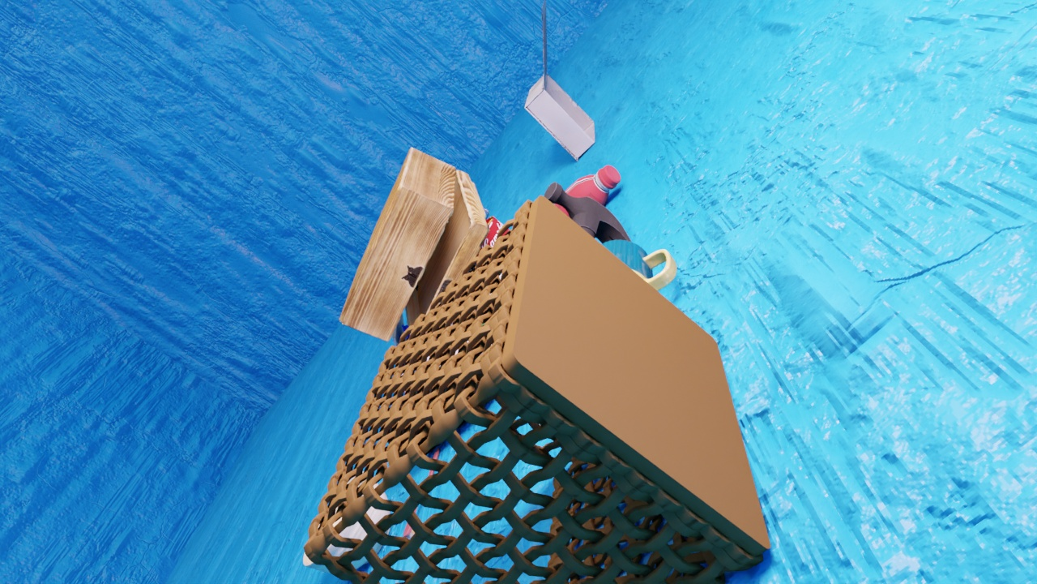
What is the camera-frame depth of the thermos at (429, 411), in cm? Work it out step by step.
Edges: (479, 358), (389, 455)
Physical span across the view ≈ 19.5 cm
Span in pixels = √((479 - 389)² + (455 - 358)²) = 132 px
Focal length ≈ 740 px
Distance from the camera = focal length × physical span / span in pixels = 740 × 19.5 / 132 = 109.3 cm
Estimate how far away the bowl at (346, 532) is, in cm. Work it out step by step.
Edges: (302, 562), (386, 497)
Physical span across the view ≈ 15.4 cm
Span in pixels = √((386 - 302)² + (562 - 497)²) = 106 px
Distance from the camera = focal length × physical span / span in pixels = 740 × 15.4 / 106 = 107.5 cm
